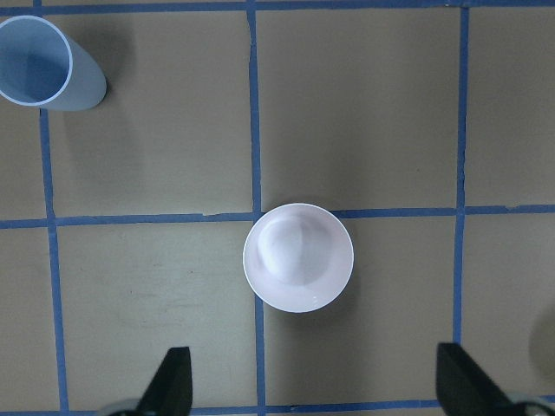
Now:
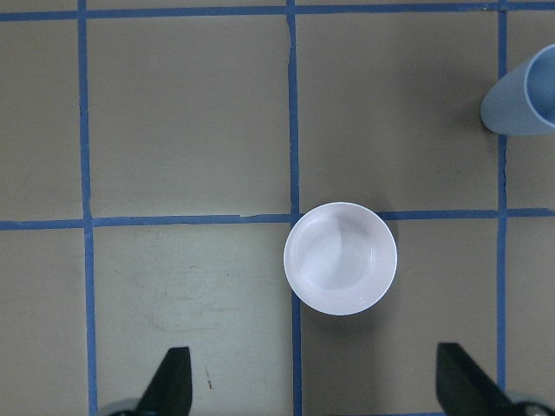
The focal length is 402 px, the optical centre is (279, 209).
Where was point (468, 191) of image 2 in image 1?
[427, 190]
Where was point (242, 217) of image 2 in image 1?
[205, 215]
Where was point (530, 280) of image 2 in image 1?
[486, 276]
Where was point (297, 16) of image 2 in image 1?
[257, 12]
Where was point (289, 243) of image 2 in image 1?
[249, 242]
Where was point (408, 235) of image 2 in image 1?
[367, 232]
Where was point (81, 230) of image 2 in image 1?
[45, 229]
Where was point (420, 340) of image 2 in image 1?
[378, 333]
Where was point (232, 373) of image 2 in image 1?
[198, 367]
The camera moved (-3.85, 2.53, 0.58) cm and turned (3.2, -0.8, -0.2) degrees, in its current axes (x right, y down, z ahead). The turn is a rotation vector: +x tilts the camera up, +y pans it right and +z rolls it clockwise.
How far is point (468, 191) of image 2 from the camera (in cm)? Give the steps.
Match in image 1: (427, 190)
Lens distortion: small
With the camera's turn undone = (427, 190) rotated by (-3.2, 0.8, 0.2) degrees = (433, 213)
Disparity in x = 433 - 468 = -35 px
Pixels from centre = 433 - 279 = 154 px
Depth = (focal length × move right - pixels from centre × move ahead) / disparity = (402 × (-3.85) - 154 × 0.58) / (-35) = (-1547.7 - 89.32) / (-35) = -1637.02 / (-35) = 46.8 cm
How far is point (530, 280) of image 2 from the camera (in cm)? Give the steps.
Match in image 1: (486, 276)
Lens distortion: small
With the camera's turn undone = (486, 276) rotated by (-3.2, 0.8, 0.2) degrees = (495, 301)
Disparity in x = 495 - 530 = -35 px
Pixels from centre = 495 - 279 = 216 px
Depth = (focal length × move right - pixels from centre × move ahead) / disparity = (402 × (-3.85) - 216 × 0.58) / (-35) = (-1547.7 - 125.28) / (-35) = -1672.98 / (-35) = 47.8 cm
